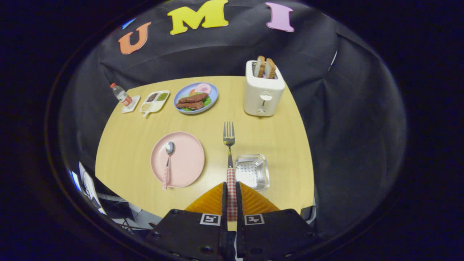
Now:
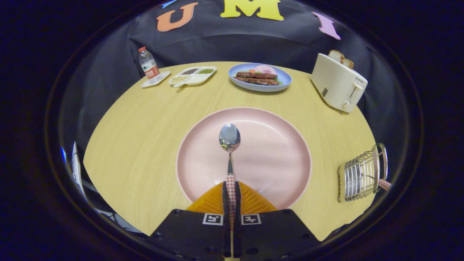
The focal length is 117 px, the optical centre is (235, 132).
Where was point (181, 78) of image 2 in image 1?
[147, 105]
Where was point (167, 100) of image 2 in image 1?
[142, 126]
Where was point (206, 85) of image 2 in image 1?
[162, 111]
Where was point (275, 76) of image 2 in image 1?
[205, 95]
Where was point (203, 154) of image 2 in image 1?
[161, 158]
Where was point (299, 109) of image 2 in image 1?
[216, 123]
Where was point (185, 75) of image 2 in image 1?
[149, 102]
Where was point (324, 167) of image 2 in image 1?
[224, 164]
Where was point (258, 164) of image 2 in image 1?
[183, 161]
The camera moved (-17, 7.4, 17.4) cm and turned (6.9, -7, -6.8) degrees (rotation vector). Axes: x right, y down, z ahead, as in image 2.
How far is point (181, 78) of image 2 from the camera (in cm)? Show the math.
In image 1: (147, 105)
Lens distortion: too large to triangulate
Depth by eye ≈ 32.6 cm
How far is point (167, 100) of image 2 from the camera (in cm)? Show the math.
In image 1: (142, 126)
Lens distortion: too large to triangulate
Depth by eye ≈ 27.4 cm
